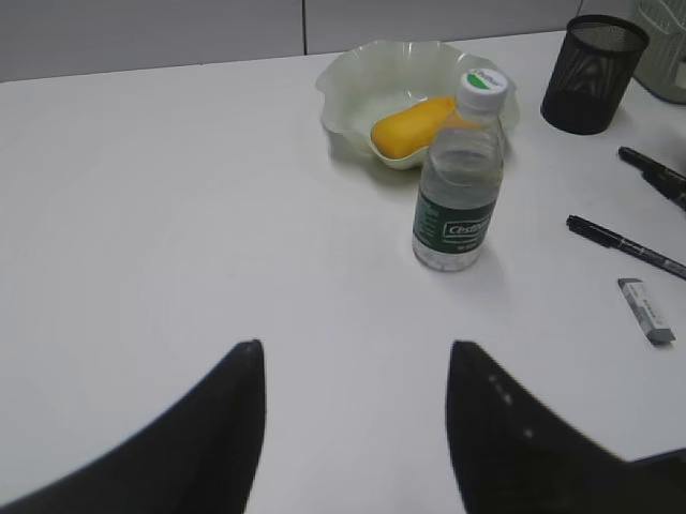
[INFO] 3D dist the point at column 191, row 300 to the bottle at column 459, row 182 (m): 0.23
[INFO] 3D dist the eraser at column 646, row 312 to the point at column 88, row 371 (m): 0.42
[INFO] 3D dist the point at column 41, row 394 to the point at column 352, row 123 (m): 0.39
[INFO] 3D dist the point at column 664, row 18 to the point at column 36, row 222 (m): 0.70
[INFO] measured depth of the eraser at column 646, row 312 (m): 0.41
[INFO] camera-to-bottle at column 459, row 182 distance (m): 0.38
[INFO] nearer to lens (the point at column 352, row 123 / the point at column 36, row 222): point at column 36, row 222
[INFO] the point at column 88, row 149 observed depth (m): 0.56
